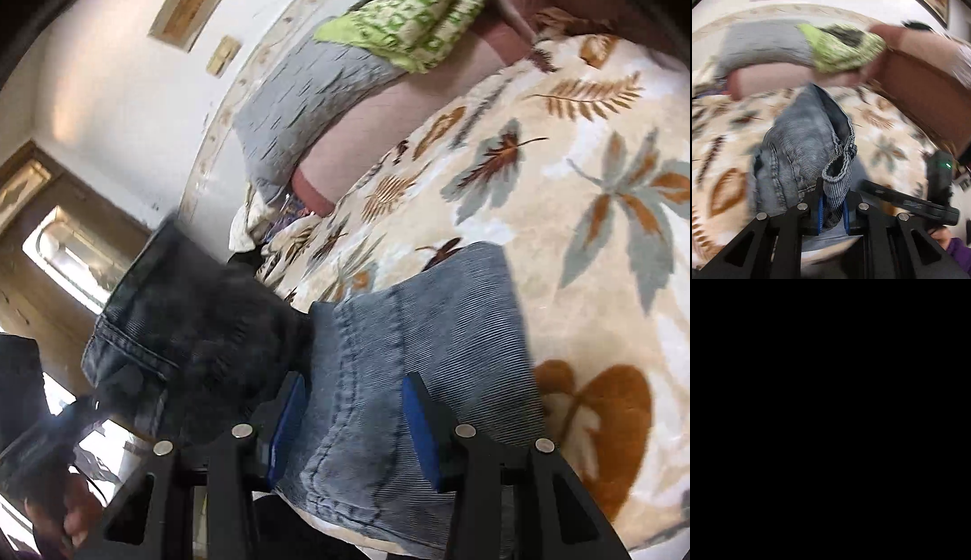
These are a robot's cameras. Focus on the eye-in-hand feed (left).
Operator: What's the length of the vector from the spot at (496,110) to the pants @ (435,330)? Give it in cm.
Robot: That's roughly 37.1 centimeters.
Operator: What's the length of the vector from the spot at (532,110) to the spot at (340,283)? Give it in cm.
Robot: That's roughly 37.4 centimeters.
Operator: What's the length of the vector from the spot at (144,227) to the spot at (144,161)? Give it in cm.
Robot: That's roughly 38.7 centimeters.
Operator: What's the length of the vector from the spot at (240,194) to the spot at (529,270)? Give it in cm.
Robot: That's roughly 125.4 centimeters.
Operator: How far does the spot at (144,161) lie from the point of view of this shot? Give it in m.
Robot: It's 1.080 meters away.
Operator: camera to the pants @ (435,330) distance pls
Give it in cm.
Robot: That's 16.7 centimeters.
